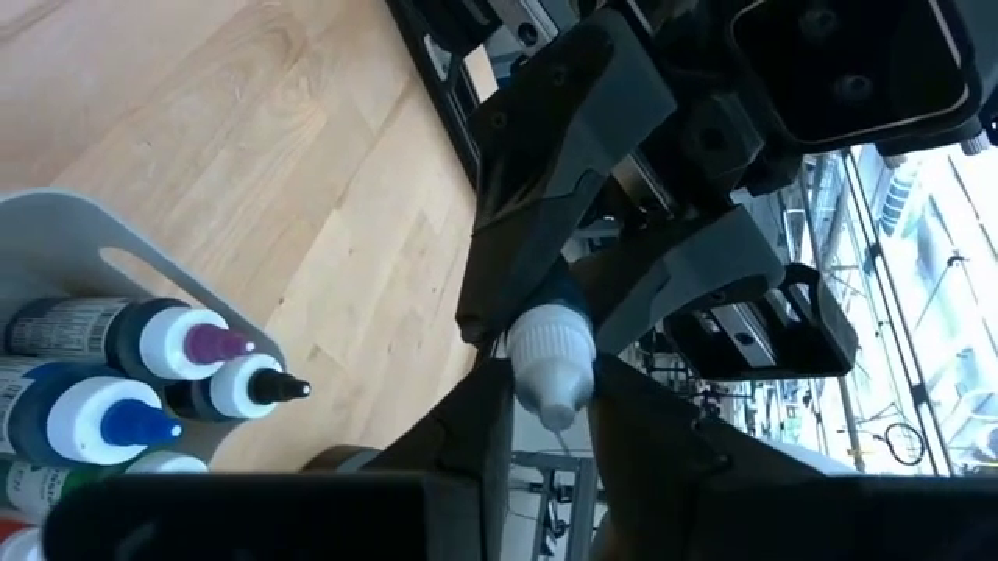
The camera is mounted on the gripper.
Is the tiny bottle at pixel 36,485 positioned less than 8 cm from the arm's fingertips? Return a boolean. false
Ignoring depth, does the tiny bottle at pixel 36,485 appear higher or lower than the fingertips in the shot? lower
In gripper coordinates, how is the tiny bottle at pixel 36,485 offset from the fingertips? left: 18.5 cm, down: 8.1 cm, forward: 5.3 cm
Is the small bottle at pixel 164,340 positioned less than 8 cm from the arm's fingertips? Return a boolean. false
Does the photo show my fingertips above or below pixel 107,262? below
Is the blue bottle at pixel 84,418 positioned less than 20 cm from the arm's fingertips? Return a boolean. true
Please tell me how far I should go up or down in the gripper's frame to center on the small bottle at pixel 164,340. down: 2.5 cm
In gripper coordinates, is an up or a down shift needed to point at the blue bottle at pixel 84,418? down
